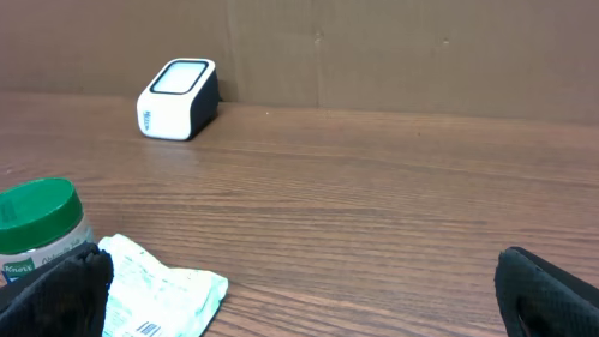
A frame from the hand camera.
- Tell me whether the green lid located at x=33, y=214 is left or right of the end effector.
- Left, I think.
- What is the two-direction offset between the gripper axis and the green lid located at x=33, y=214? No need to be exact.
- It's 21cm to the left and 11cm down in the gripper's frame.
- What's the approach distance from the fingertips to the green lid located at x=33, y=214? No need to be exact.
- That'd be 16cm.
